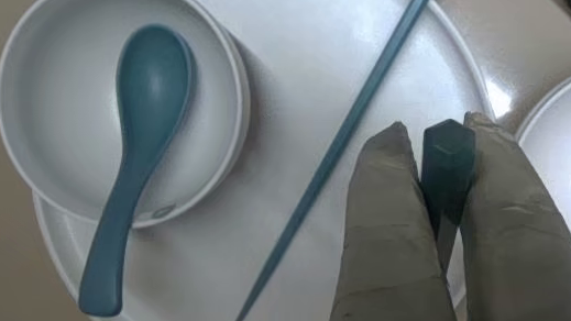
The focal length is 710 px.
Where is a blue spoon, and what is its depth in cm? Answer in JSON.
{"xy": [131, 157], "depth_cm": 35.0}
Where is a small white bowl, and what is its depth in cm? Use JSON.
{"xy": [54, 80], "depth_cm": 35.0}
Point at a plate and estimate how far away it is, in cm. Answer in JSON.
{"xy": [340, 3], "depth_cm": 36.3}
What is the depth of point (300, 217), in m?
0.373
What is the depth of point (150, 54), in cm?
34.9
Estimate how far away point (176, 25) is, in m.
0.341
